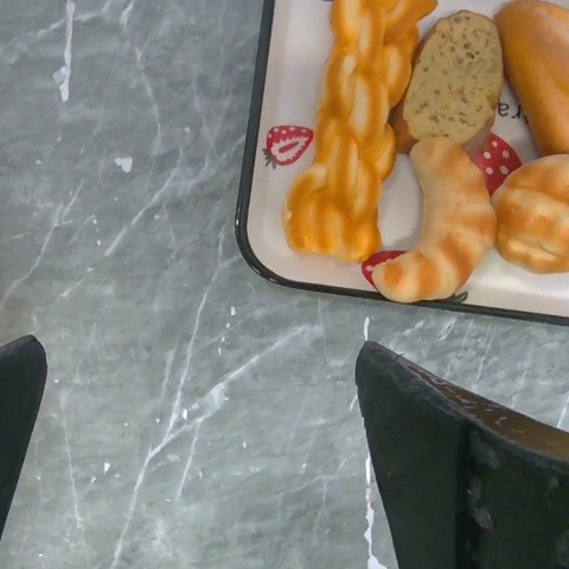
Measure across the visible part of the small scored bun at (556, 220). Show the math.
True span ≈ 7.7 cm
Edge pixels: (549, 156), (562, 272)
Span in the image = √((562 − 549)² + (272 − 156)²) = 117 px
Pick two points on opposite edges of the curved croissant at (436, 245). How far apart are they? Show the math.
True span ≈ 10.6 cm
Edge pixels: (420, 300), (466, 152)
Span in the image = √((466 − 420)² + (300 − 152)²) = 155 px
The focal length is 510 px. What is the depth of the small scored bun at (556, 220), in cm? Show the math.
Depth = focal length × true span ÷ span in the image = 510 × 7.7 ÷ 117 = 33.6 cm
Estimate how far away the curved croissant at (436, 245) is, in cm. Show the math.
Depth = focal length × true span ÷ span in the image = 510 × 10.6 ÷ 155 = 34.9 cm
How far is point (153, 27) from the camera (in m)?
0.388
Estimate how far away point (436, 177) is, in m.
0.351
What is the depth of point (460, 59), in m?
0.373
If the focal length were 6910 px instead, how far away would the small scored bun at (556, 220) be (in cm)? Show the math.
Depth = focal length × true span ÷ span in the image = 6910 × 7.7 ÷ 117 = 454.8 cm
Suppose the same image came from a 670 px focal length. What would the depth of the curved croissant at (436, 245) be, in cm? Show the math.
Depth = focal length × true span ÷ span in the image = 670 × 10.6 ÷ 155 = 45.8 cm
